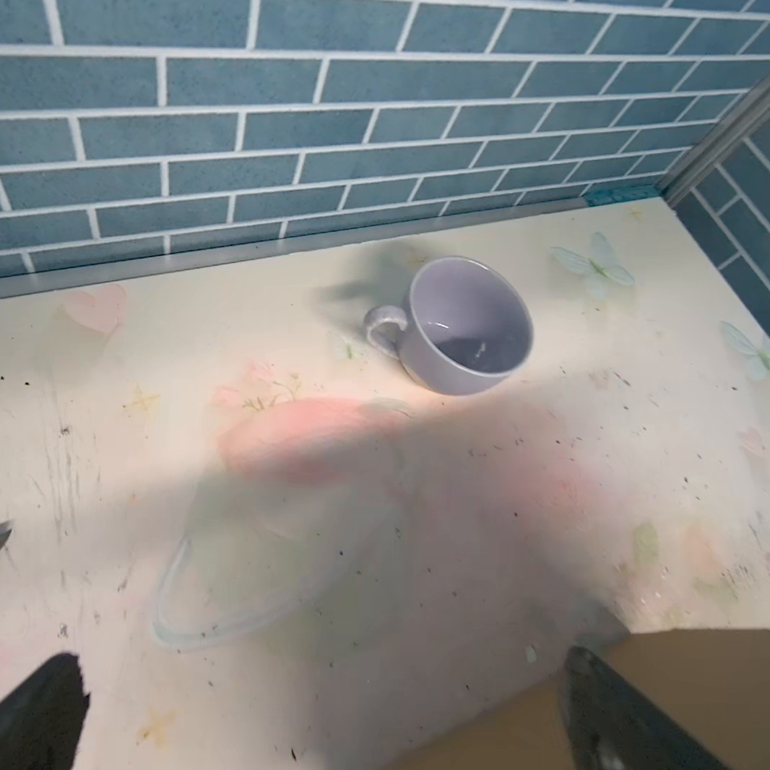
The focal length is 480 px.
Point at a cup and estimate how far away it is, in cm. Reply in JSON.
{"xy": [461, 321], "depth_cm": 48.4}
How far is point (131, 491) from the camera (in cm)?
37.6
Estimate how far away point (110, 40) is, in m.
0.312
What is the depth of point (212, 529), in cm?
37.7
